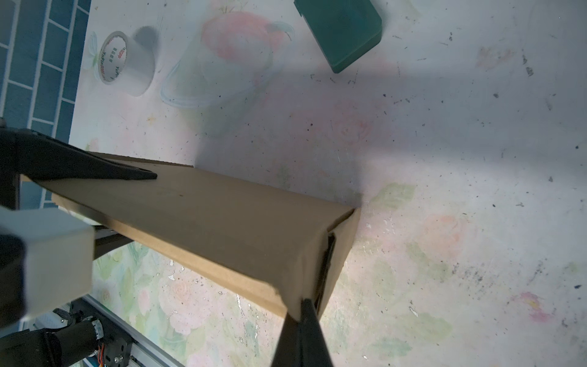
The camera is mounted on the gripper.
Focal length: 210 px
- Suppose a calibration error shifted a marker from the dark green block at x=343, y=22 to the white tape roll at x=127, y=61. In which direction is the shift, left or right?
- Left
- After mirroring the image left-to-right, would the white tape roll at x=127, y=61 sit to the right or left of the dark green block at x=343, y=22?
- Right
